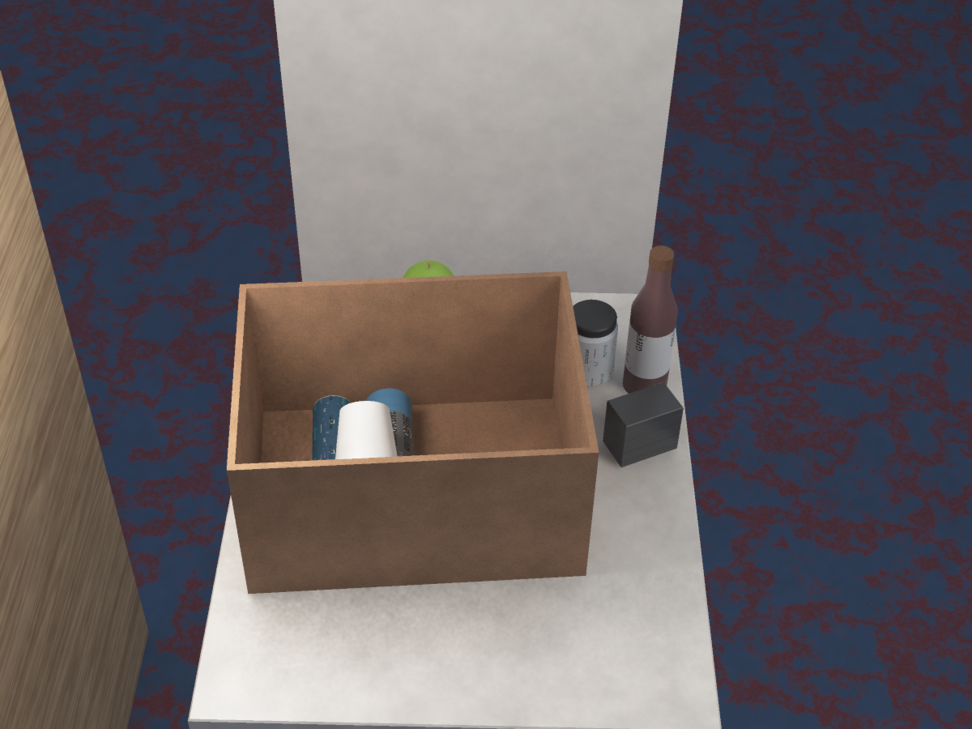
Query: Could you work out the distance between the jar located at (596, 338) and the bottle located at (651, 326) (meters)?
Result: 0.08m
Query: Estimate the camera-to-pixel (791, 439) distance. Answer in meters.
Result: 3.07m
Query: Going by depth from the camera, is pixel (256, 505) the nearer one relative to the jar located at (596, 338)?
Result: yes
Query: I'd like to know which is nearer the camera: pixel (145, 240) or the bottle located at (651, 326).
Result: the bottle located at (651, 326)
